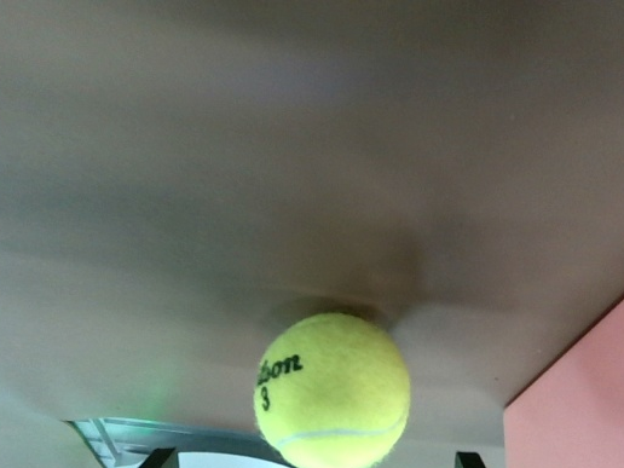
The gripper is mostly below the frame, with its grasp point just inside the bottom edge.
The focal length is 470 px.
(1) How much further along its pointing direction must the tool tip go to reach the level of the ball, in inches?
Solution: 0.5
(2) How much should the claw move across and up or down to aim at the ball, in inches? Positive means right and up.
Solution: 0.1, 0.8
